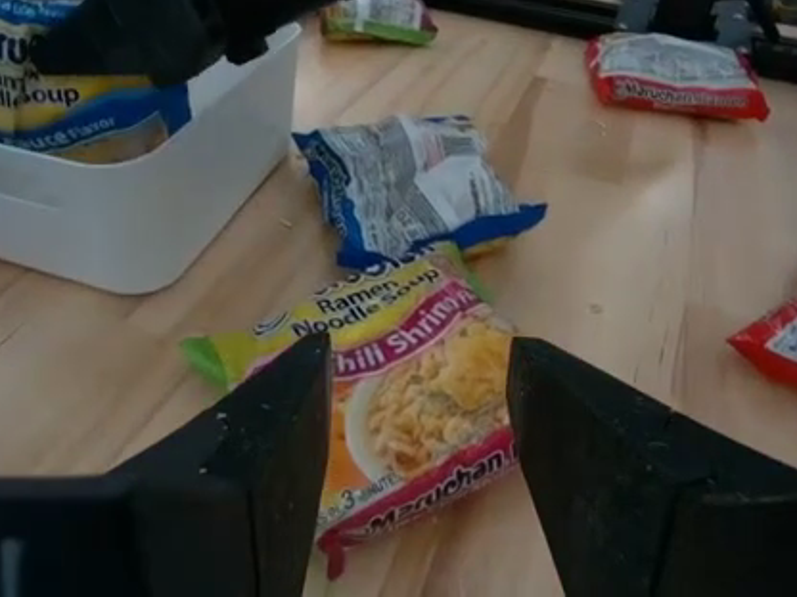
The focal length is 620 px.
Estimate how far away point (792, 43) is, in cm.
60.1
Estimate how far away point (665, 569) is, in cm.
6.1
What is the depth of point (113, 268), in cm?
29.6
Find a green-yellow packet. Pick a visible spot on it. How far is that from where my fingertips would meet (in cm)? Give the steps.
Where the fingertips would meet: pixel (430, 367), depth ≈ 11.0 cm
Green-yellow packet: pixel (397, 395), depth ≈ 22.8 cm
Forward = object depth - fingertip depth = 22.8 - 11.0 = 11.8 cm
Right of the fingertips ≈ -0.1 cm
Down from the fingertips ≈ 3.1 cm
Total distance = sqrt(forward^2 + right^2 + down^2) = sqrt(11.8^2 + (-0.1)^2 + 3.1^2) = 12.2 cm
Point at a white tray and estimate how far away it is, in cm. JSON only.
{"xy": [102, 178], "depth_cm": 26.5}
